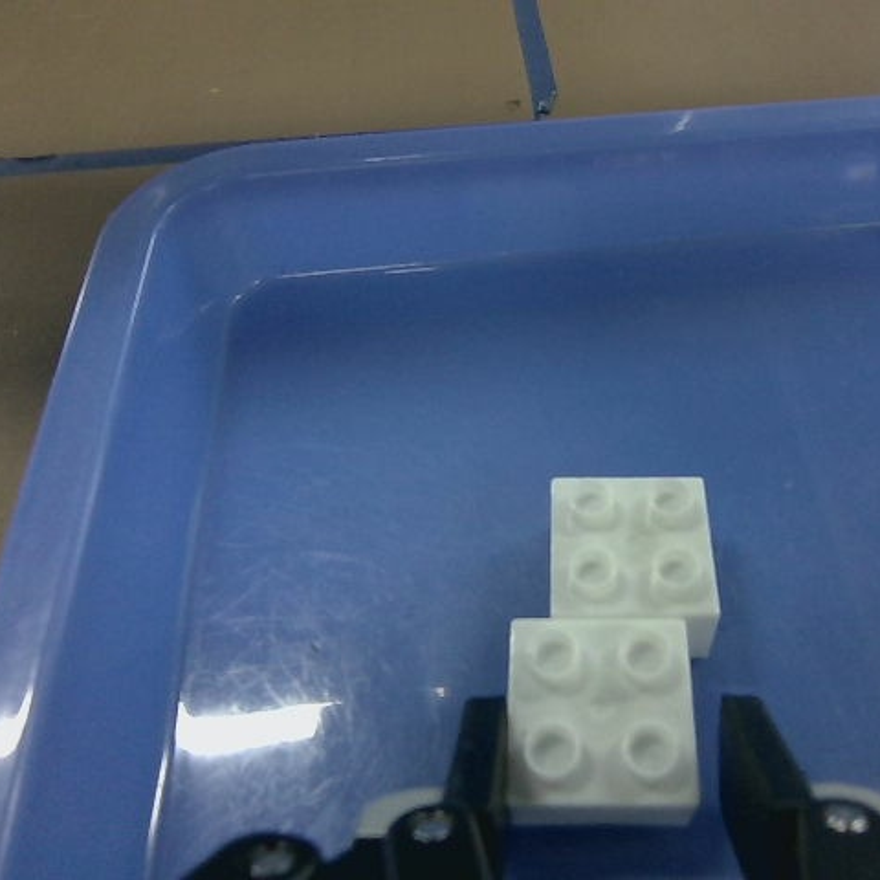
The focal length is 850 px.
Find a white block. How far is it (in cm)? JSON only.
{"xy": [602, 692], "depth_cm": 14.7}
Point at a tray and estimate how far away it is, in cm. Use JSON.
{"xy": [849, 312], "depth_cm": 23.5}
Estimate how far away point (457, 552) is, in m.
0.190
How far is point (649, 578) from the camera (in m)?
0.163
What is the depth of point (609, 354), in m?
0.227
